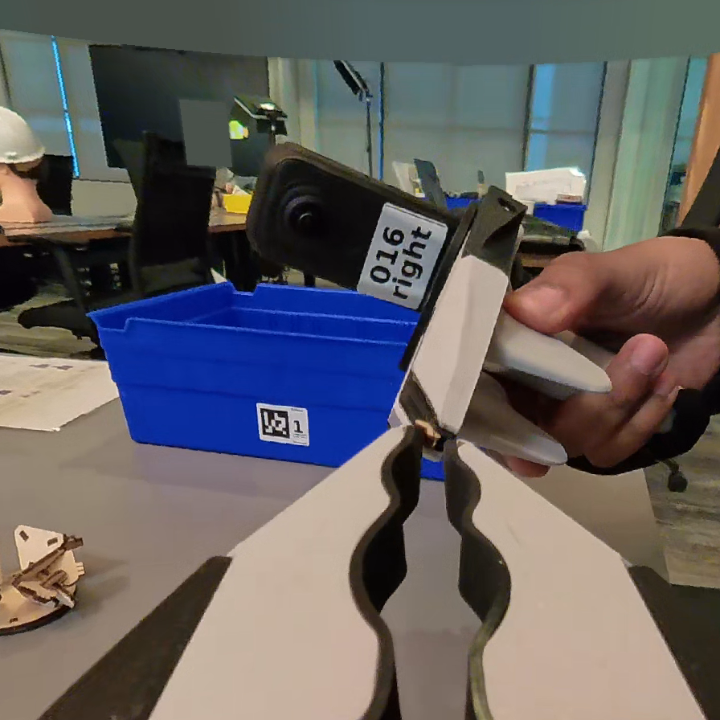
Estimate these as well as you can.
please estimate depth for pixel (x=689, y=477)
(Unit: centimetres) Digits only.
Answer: 216.9
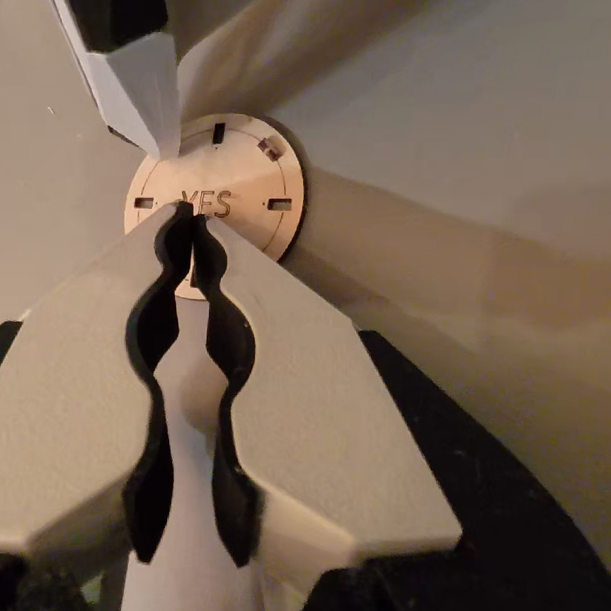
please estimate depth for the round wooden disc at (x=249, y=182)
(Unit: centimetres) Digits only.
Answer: 15.1
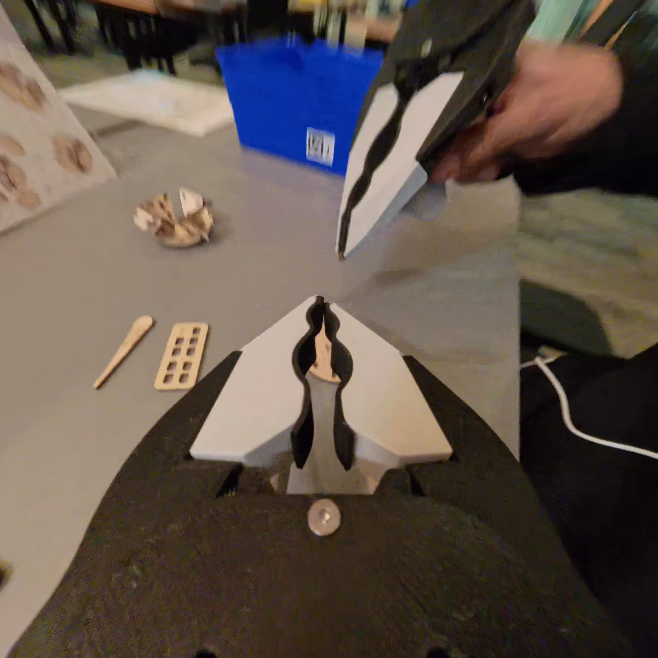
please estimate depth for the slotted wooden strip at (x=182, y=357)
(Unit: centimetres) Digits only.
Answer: 19.2
